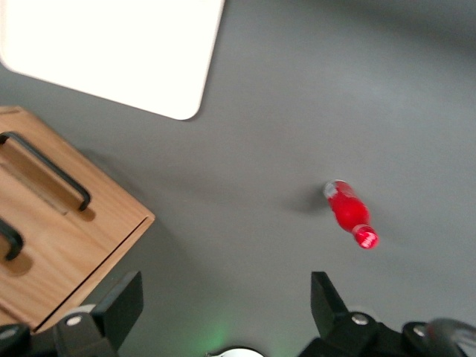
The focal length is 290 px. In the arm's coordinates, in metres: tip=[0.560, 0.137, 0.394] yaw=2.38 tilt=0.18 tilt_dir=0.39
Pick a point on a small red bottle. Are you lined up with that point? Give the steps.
Small red bottle: pixel (352, 215)
Going straight down, the gripper lands at: (252, 144)
Error right in the picture ≈ 0.156 m
Error up in the picture ≈ -0.084 m
Picture right, in the arm's axes = (cos(yaw), sin(yaw)) = (cos(2.38), sin(2.38)) = (-0.724, 0.690)
Picture up, in the arm's axes = (-sin(yaw), cos(yaw)) = (-0.690, -0.724)
Move = error right × picture right + error up × picture up = 0.156 × (-0.724, 0.690) + (-0.084) × (-0.690, -0.724) = (-0.055, 0.168) m
Goal = tip + move = (0.560, 0.137) + (-0.055, 0.168) = (0.505, 0.305) m
Distance to move = √((-0.055)² + 0.168²) = 0.177 m
Lined up (within 0.02 m)? 0.177 ≥ 0.02, so no
